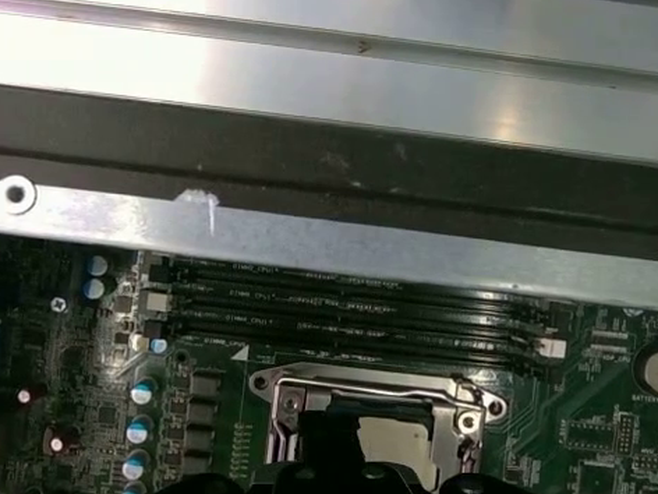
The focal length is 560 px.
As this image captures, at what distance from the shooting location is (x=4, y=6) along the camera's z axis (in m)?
0.228

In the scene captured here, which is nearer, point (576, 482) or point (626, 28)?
point (576, 482)

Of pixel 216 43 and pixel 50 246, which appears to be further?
pixel 216 43

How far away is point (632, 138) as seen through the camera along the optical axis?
25.4 cm

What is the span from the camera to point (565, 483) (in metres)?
0.232

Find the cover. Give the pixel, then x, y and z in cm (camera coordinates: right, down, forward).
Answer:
[365, 381], at (1.4, 5.3, 22.1)

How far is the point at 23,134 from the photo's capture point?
0.066 m

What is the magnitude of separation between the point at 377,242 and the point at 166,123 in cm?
3.0

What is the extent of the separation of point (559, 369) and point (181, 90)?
197mm

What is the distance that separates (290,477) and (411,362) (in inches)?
4.67

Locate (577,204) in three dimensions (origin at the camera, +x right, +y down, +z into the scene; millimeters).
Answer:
(32, -6, 73)

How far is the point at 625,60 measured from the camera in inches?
9.99

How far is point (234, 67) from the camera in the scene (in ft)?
0.787

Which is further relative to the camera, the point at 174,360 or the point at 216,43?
the point at 216,43

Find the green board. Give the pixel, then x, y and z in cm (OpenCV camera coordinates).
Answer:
(609,445), at (11.3, 8.0, 23.3)

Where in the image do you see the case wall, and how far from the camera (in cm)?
(266,140), 6.8 cm

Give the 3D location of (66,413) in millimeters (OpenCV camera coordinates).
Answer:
(-103, 65, 212)

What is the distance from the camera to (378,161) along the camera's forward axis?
70 mm

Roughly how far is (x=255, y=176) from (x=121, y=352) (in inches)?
6.67

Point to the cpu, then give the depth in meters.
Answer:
(404,438), 0.217 meters

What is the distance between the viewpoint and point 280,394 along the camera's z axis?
21.6cm
